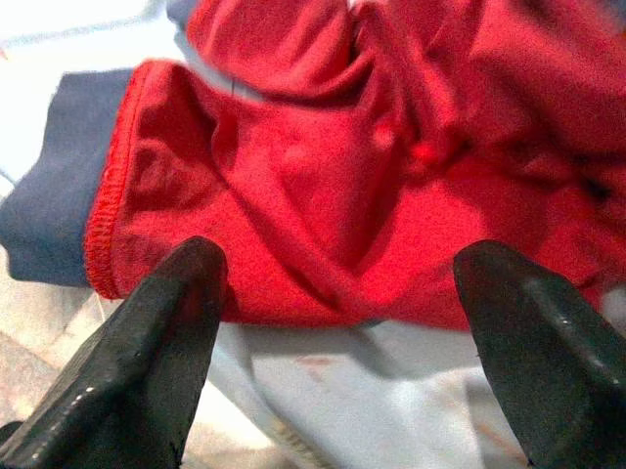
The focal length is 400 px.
distance camera to the surface at (187, 355): 2.8 inches
larger camera distance the surface at (209, 195) or the surface at (27, 370): the surface at (27, 370)
camera depth of the surface at (247, 254): 4.4 inches
range to the surface at (239, 142): 5.5 inches
depth of the surface at (224, 185): 5.0 inches
range the surface at (209, 195) to the surface at (27, 370): 32.8 inches
straight-line distance the surface at (239, 142) to the surface at (519, 289): 4.0 inches
the surface at (519, 289) depth from viewpoint: 2.9 inches
